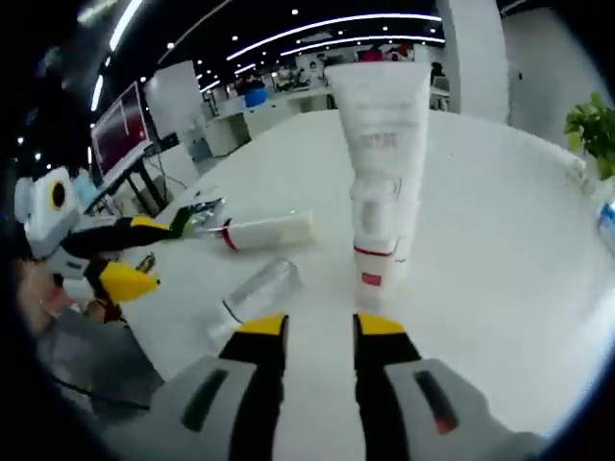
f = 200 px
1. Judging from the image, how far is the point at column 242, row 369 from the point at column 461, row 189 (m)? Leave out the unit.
0.374
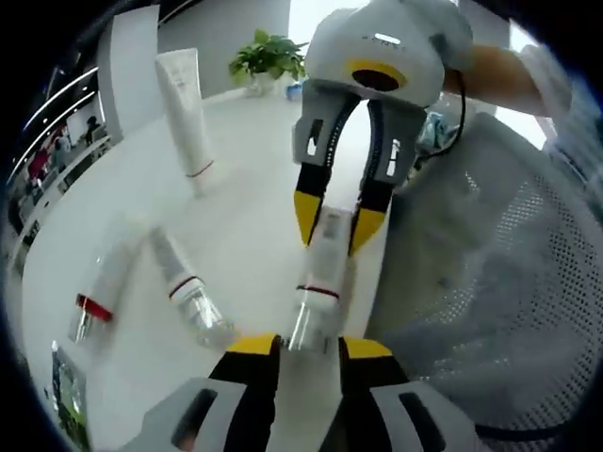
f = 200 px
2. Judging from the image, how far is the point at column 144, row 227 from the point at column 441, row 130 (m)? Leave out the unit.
1.591
